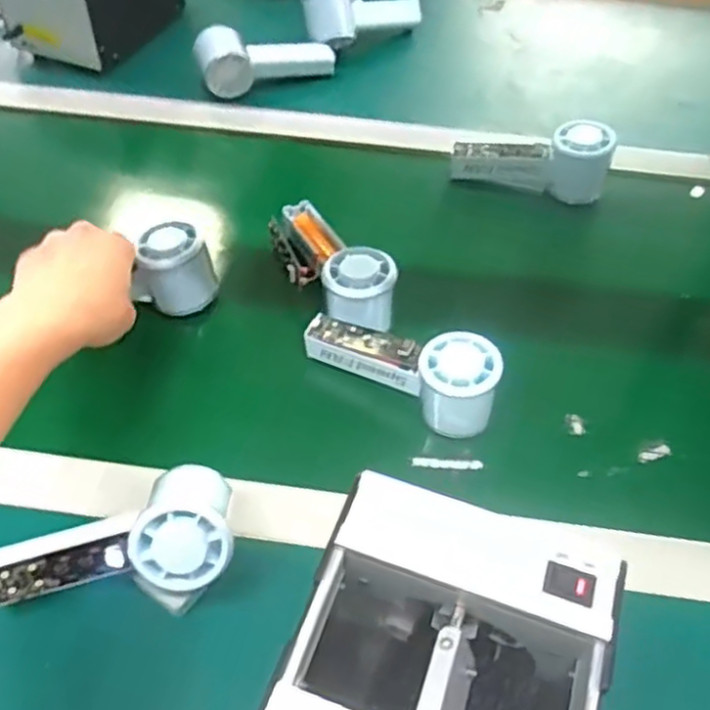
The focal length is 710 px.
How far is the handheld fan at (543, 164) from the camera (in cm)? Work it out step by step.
Opposite edges: (453, 145), (606, 177)
Actual size ≈ 15.4 cm
Size in the image = √((606 - 453)² + (177 - 145)²) = 156 px
Depth = focal length × actual size / size in the image = 710 × 15.4 / 156 = 70.1 cm
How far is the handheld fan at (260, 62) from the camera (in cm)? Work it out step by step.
Opposite edges: (192, 48), (333, 74)
Actual size ≈ 16.1 cm
Size in the image = √((333 - 192)² + (74 - 48)²) = 143 px
Depth = focal length × actual size / size in the image = 710 × 16.1 / 143 = 79.9 cm
